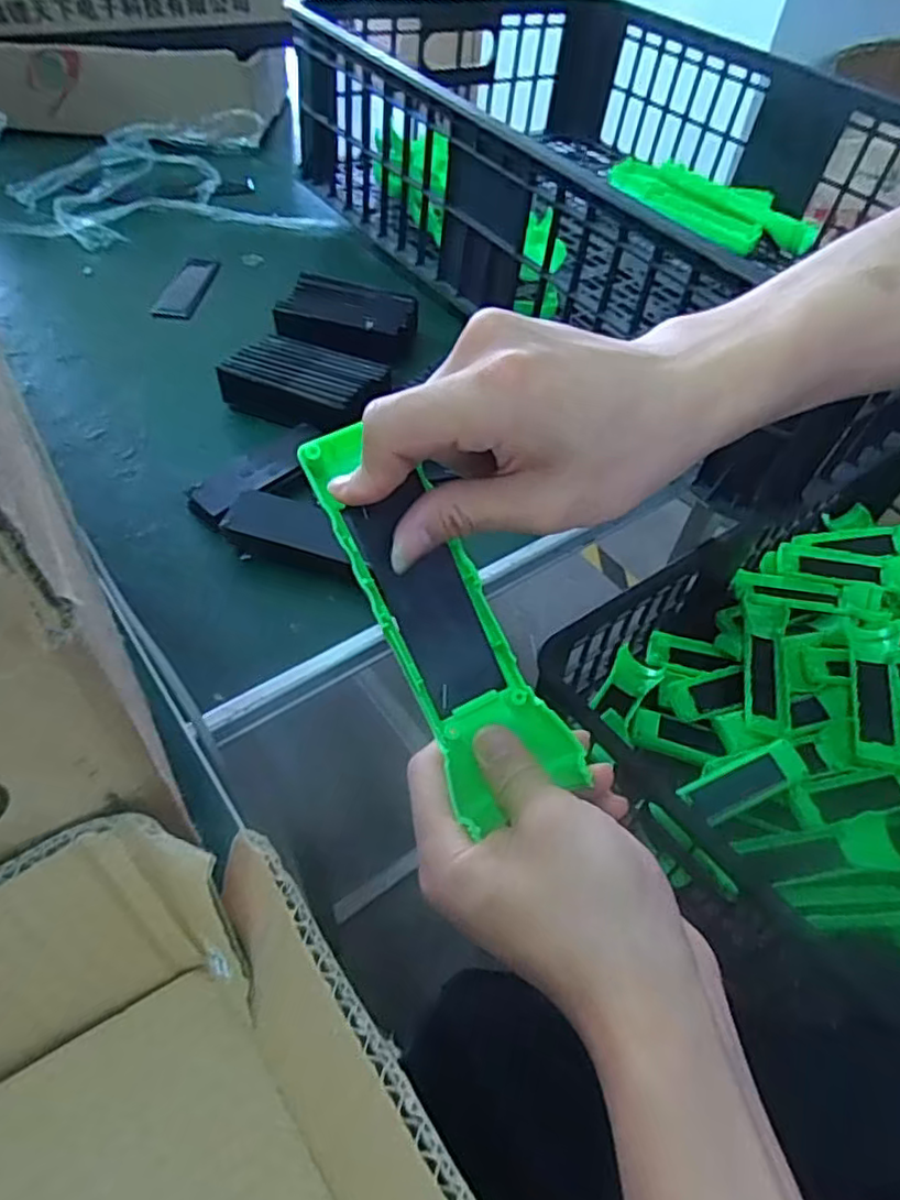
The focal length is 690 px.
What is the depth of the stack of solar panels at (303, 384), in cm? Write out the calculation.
Endpoints: (219, 363), (368, 403)
Real size ≈ 10.1 cm
Size in the image = sqrt((368 - 219)^2 + (403 - 363)^2) = 154 px
Depth = focal length * real size / size in the image = 690 * 10.1 / 154 = 45.3 cm
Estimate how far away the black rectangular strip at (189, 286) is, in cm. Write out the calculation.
Endpoints: (207, 260), (167, 320)
Real size ≈ 5.9 cm
Size in the image = sqrt((207 - 167)^2 + (320 - 260)^2) = 72 px
Depth = focal length * real size / size in the image = 690 * 5.9 / 72 = 56.5 cm
